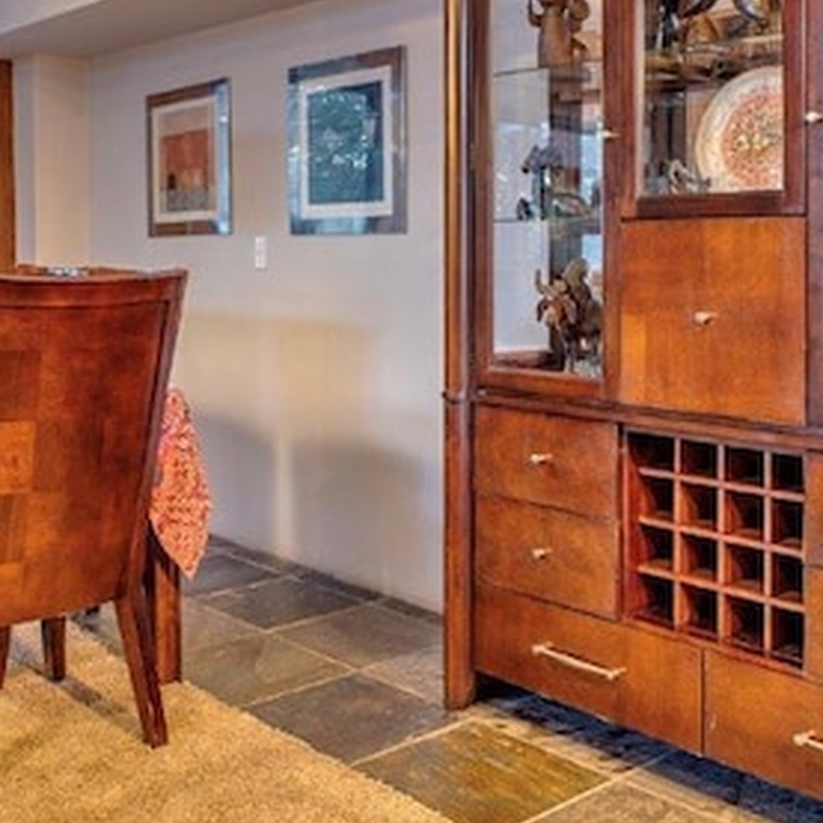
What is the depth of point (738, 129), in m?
2.31
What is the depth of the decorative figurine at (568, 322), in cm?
262.5
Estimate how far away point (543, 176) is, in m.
2.71
